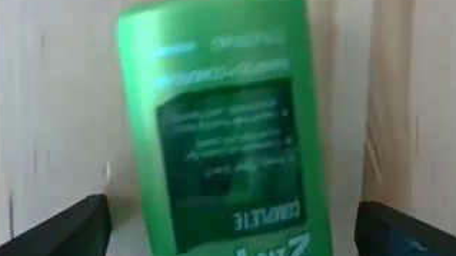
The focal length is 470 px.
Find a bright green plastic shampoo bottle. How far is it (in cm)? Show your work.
Position in the image: (228, 179)
Opposite edges: (143, 208), (323, 188)
Span in pixels = √((323 − 143)² + (208 − 188)²) = 181 px
Real span ≈ 3.2 cm
Distance = focal length × real span ÷ span in pixels = 470 × 3.2 ÷ 181 = 8.3 cm
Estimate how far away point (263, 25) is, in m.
0.076
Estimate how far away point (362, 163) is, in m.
0.102
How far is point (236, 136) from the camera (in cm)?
7.7
